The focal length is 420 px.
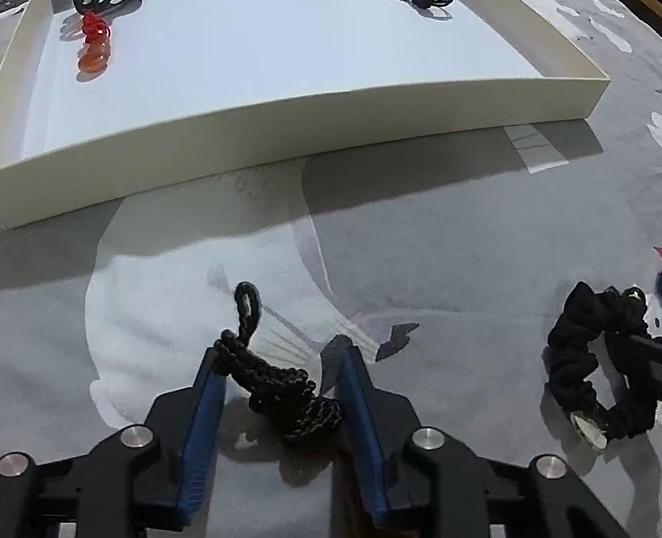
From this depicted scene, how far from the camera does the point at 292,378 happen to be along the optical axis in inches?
4.45

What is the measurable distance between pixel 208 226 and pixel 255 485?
0.09 m

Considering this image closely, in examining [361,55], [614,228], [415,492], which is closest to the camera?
[415,492]

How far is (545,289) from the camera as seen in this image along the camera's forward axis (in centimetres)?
15.7

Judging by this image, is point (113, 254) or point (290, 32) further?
point (290, 32)

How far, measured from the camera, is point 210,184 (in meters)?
0.16

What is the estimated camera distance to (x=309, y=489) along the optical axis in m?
0.11

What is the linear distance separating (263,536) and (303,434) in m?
0.03

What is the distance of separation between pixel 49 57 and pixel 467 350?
0.28m

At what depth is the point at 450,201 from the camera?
0.563 feet

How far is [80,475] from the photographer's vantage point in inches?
2.58

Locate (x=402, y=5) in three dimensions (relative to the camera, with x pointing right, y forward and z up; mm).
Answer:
(59, 261, 192)

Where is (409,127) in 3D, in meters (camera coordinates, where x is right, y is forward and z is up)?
(0.036, 0.177, 0.063)

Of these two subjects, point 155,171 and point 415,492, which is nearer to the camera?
point 415,492

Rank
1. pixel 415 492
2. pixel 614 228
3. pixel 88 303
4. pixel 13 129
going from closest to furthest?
pixel 415 492 → pixel 88 303 → pixel 13 129 → pixel 614 228

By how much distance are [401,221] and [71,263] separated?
0.424ft

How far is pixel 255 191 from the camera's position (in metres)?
0.16

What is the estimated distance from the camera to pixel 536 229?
6.77 inches

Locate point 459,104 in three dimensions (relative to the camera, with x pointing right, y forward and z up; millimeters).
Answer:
(60, 174, 74)

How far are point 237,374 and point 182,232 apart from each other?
64mm

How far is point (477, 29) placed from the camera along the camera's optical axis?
261mm

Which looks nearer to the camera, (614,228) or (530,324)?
(530,324)

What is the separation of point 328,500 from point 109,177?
0.14 m
